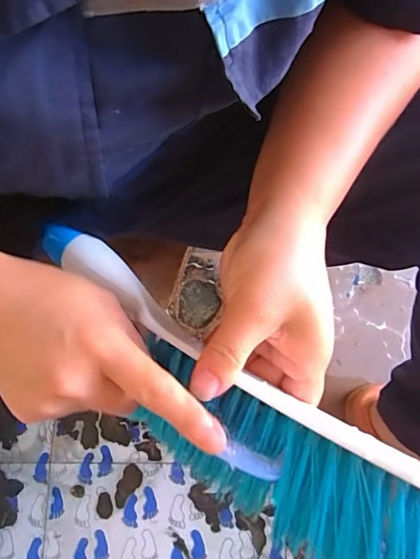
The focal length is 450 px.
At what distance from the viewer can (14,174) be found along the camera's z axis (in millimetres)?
218

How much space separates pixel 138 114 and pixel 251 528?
53.0 cm

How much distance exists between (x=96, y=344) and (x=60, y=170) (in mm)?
89

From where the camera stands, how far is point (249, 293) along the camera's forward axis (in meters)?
0.22

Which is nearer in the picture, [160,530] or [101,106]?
[101,106]

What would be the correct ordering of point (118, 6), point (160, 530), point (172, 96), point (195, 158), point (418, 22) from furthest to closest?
point (160, 530) → point (195, 158) → point (418, 22) → point (172, 96) → point (118, 6)

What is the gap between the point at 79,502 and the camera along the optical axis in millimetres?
562

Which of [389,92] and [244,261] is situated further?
[389,92]

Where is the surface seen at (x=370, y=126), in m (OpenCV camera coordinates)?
(0.090, -0.086, 0.264)

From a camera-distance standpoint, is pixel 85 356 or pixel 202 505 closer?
pixel 85 356

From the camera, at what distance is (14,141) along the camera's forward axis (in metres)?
0.20

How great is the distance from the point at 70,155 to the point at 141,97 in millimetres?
44

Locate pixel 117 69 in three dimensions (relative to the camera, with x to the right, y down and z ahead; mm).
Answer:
(-41, -92, 200)

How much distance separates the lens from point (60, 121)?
202 millimetres

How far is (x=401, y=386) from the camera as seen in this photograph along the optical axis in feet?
1.65

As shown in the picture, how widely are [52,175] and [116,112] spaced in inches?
1.85

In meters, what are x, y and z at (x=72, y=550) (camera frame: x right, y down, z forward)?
(-0.175, 0.342, 0.543)

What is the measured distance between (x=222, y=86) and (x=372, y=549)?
217 millimetres

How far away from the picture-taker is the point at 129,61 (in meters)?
0.20

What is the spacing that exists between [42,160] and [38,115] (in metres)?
0.02

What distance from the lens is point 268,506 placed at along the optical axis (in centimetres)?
56.4

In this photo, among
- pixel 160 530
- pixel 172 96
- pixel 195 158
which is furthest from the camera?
pixel 160 530

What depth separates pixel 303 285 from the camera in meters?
0.23
